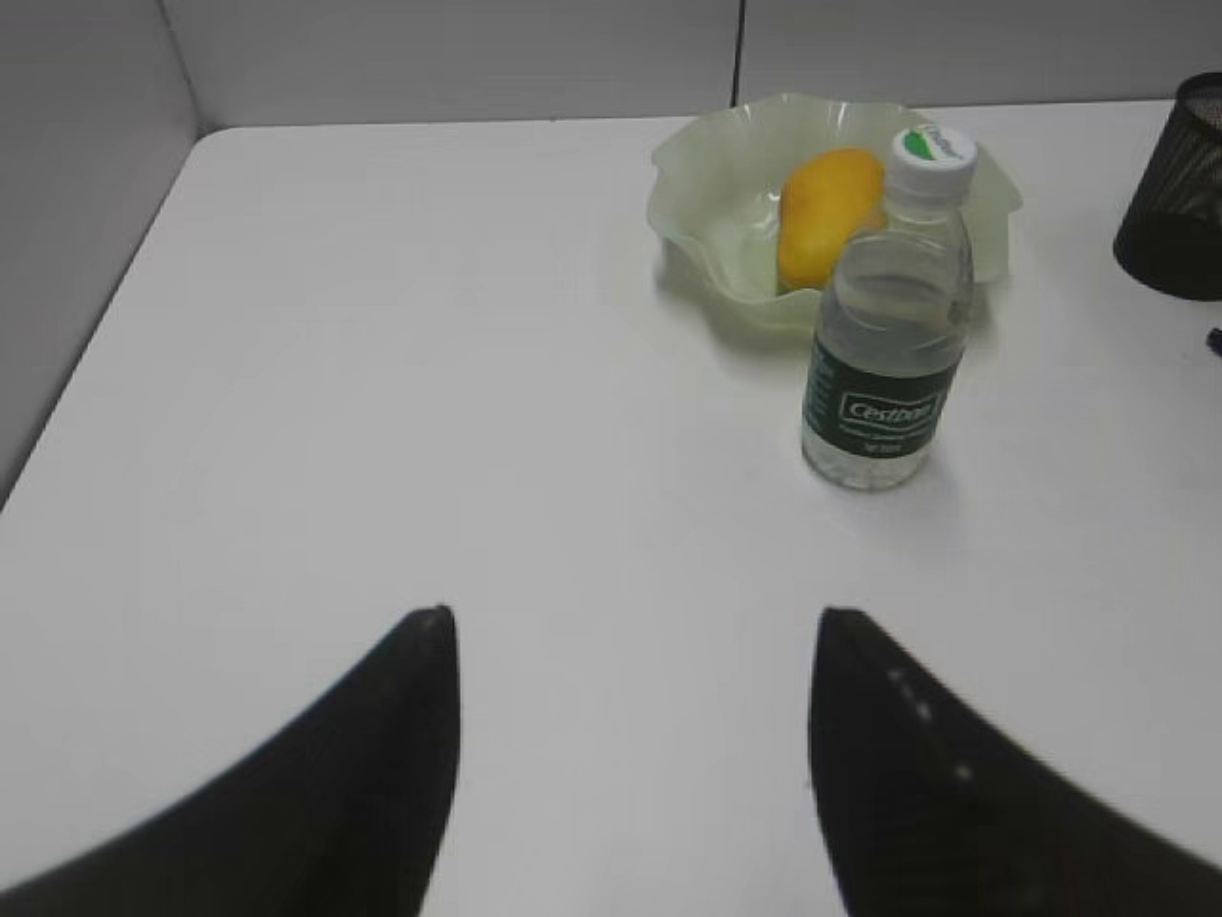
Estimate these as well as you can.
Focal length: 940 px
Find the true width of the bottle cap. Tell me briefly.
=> Somewhere near 2.9 centimeters.
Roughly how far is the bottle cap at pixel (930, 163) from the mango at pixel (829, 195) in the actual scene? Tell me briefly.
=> Roughly 19.6 centimeters in a straight line.
